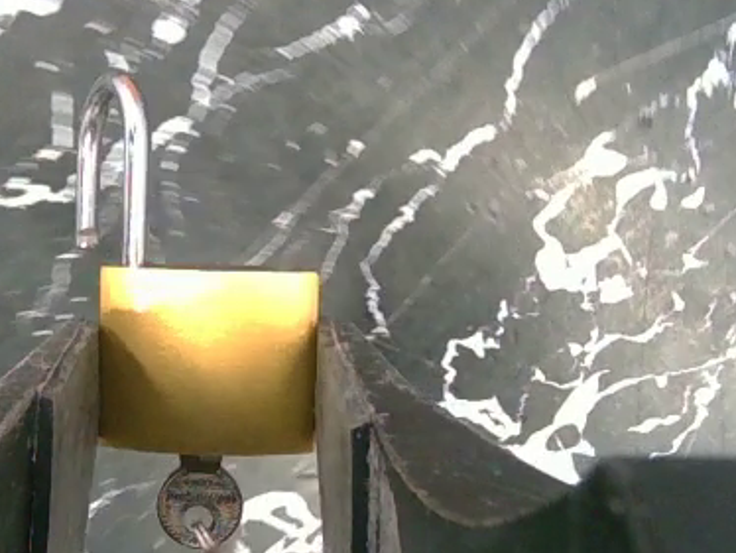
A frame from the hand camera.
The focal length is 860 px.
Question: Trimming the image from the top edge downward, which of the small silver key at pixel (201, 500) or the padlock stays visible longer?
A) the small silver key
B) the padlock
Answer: A)

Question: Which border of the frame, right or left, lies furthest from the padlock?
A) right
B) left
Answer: A)

